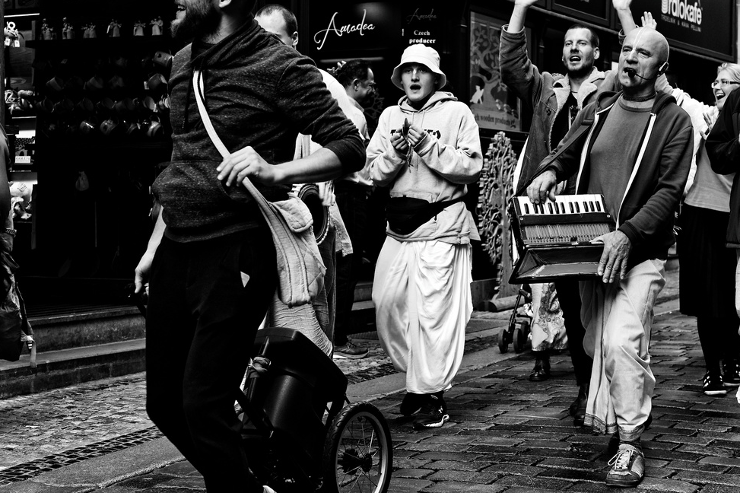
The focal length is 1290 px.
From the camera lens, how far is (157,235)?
417cm

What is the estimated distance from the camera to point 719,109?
6.81 m

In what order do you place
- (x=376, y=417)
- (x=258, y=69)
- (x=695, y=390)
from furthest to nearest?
(x=695, y=390) > (x=376, y=417) > (x=258, y=69)

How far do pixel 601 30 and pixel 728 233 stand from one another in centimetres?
958

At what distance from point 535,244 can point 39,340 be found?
3964 mm

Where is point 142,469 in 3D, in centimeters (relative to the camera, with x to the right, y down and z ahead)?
(-100, 98, 576)

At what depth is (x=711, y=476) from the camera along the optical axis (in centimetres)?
543

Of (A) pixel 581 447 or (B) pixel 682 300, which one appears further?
(B) pixel 682 300

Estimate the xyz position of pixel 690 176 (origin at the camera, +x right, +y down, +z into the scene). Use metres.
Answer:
(1.42, -0.31, 5.62)

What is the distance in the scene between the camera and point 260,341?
437 centimetres

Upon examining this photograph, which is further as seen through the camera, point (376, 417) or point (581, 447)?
point (581, 447)

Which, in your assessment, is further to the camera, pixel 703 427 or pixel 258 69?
pixel 703 427

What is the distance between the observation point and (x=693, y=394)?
7523 mm

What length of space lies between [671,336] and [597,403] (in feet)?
15.6

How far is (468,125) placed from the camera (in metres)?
6.86

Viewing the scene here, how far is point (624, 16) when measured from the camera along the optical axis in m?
7.49

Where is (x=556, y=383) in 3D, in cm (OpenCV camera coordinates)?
(116, 86, 797)

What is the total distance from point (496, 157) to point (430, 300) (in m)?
6.24

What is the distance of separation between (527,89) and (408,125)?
1.35 meters

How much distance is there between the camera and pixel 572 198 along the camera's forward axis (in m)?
5.53

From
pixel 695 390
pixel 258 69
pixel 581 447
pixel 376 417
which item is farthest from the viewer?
pixel 695 390

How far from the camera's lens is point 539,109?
754 cm

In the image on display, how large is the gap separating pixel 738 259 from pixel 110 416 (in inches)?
141
